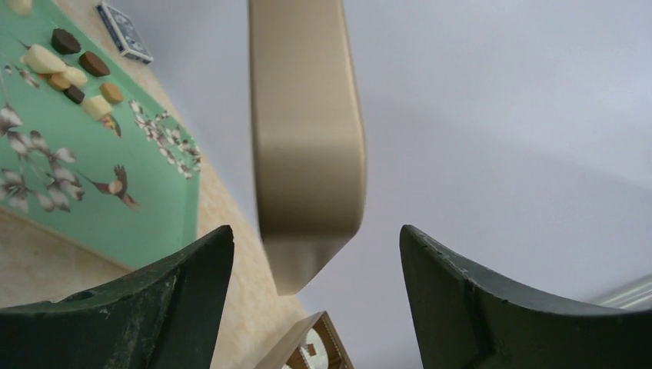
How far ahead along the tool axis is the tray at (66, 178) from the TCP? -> 5.3 inches.
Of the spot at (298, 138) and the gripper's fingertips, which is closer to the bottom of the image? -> The gripper's fingertips.
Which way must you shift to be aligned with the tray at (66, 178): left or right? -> Left.
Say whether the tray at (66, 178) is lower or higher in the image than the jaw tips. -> Higher.
